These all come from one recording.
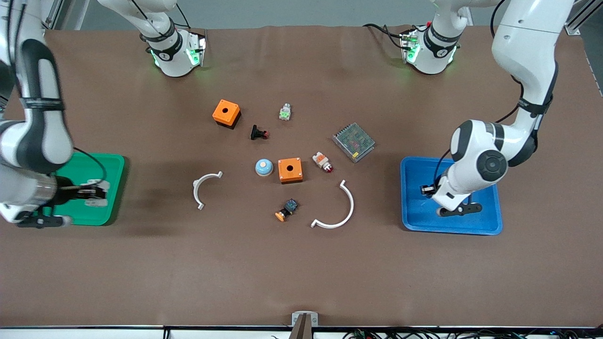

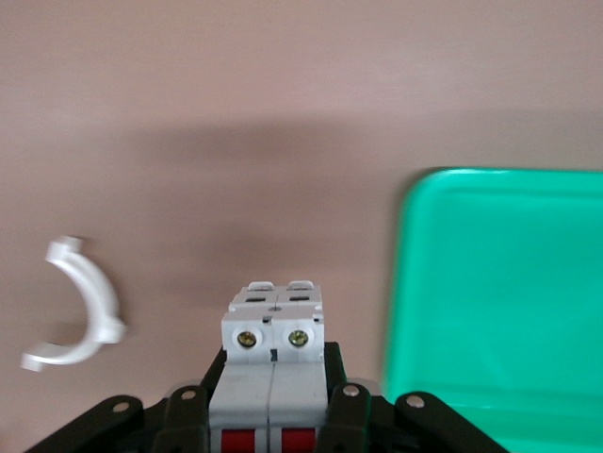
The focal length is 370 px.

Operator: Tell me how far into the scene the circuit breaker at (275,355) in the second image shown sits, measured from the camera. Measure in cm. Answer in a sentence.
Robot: The circuit breaker at (275,355) in the second image shown has a depth from the camera of 12.7 cm.
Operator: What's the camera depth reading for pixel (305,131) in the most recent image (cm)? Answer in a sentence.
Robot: The range from the camera to pixel (305,131) in the most recent image is 30.0 cm.
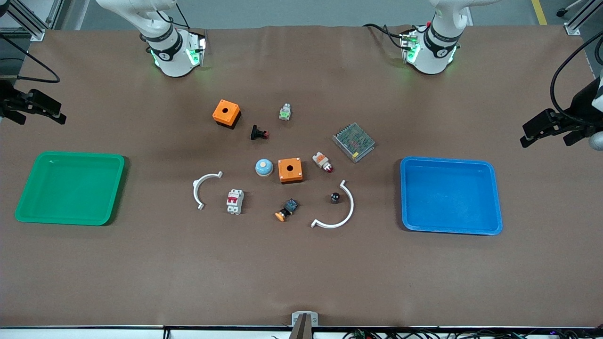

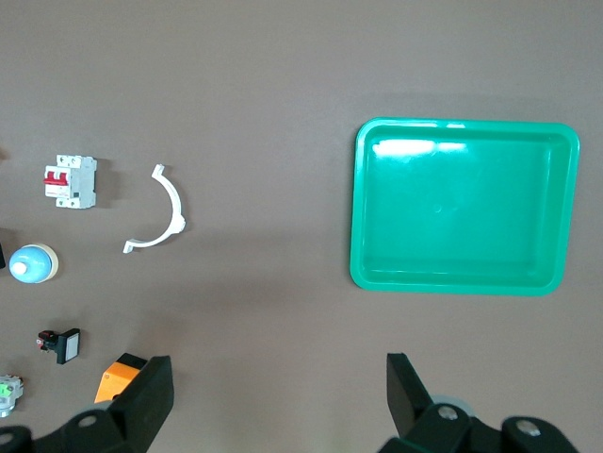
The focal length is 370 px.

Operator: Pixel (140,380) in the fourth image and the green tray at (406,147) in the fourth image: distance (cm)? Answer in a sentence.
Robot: A straight line from pixel (140,380) in the fourth image to the green tray at (406,147) in the fourth image would be 52.5 cm long.
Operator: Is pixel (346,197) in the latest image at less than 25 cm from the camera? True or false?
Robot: false
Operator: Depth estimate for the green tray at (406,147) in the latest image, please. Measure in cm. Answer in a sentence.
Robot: The green tray at (406,147) in the latest image lies at roughly 57.0 cm from the camera.
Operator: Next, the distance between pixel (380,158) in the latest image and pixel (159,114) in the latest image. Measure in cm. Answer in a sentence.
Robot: A straight line from pixel (380,158) in the latest image to pixel (159,114) in the latest image would be 35.5 cm long.
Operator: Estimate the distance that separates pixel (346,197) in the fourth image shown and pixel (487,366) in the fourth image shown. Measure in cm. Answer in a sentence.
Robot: Between pixel (346,197) in the fourth image shown and pixel (487,366) in the fourth image shown, the distance is 38.0 cm.
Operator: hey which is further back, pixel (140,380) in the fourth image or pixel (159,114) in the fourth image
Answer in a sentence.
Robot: Of pixel (140,380) in the fourth image and pixel (159,114) in the fourth image, the camera is farther from pixel (159,114) in the fourth image.
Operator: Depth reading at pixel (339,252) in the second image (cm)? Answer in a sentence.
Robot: Measured from the camera, pixel (339,252) in the second image is 32.9 cm away.
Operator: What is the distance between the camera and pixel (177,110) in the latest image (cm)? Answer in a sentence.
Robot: The camera depth at pixel (177,110) in the latest image is 57.0 cm.
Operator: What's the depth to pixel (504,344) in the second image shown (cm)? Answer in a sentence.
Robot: The depth of pixel (504,344) in the second image shown is 34.3 cm.
